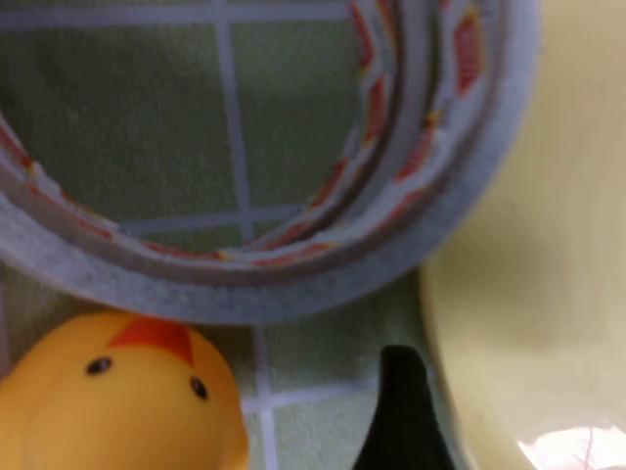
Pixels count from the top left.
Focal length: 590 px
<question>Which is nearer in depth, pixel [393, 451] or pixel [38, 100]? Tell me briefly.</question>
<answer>pixel [393, 451]</answer>
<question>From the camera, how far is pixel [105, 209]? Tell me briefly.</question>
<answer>118 millimeters, roughly.</answer>
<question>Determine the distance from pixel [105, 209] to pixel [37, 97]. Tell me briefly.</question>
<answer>I get 24 millimeters.</answer>
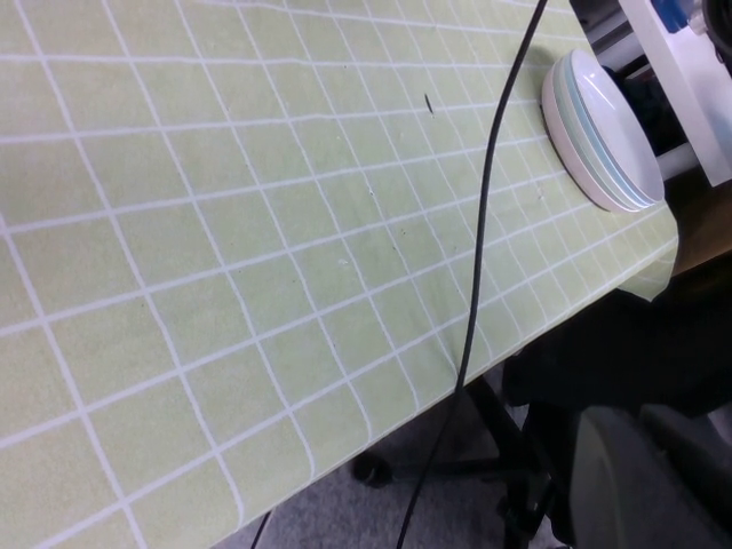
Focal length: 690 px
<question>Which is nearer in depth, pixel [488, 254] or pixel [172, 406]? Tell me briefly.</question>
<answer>pixel [172, 406]</answer>
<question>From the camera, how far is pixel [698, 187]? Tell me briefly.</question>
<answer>1068 millimeters, roughly.</answer>
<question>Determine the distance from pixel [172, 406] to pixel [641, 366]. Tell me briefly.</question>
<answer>I get 843 millimeters.</answer>
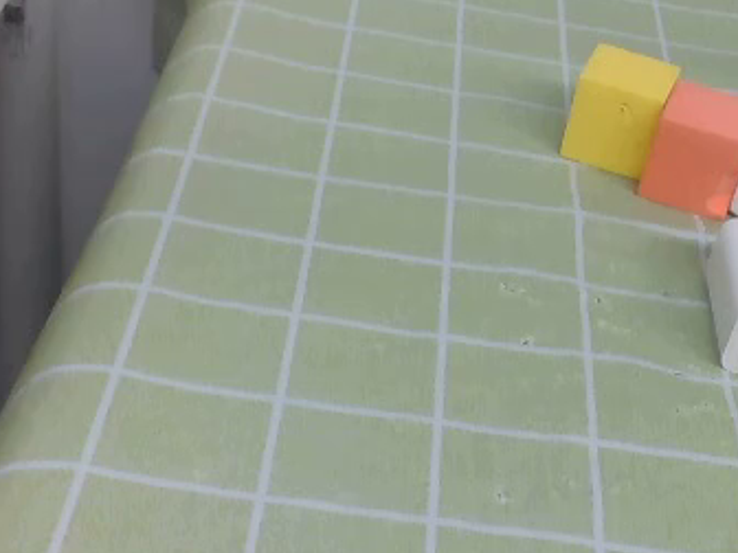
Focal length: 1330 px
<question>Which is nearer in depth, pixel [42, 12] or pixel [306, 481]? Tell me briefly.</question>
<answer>pixel [306, 481]</answer>
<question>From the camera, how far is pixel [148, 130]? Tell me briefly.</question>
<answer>505 millimeters, roughly.</answer>
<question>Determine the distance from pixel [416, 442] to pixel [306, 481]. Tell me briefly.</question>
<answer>I get 38 millimeters.</answer>
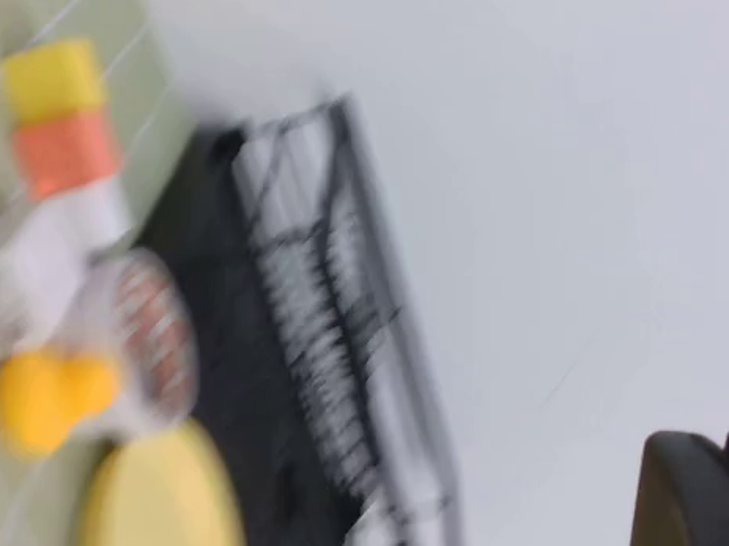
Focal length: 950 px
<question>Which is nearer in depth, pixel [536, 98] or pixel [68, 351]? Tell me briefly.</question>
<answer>pixel [68, 351]</answer>
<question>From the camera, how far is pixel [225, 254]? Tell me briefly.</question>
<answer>717 millimeters, roughly.</answer>
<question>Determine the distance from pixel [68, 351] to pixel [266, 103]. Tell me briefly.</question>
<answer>I get 393 millimeters.</answer>
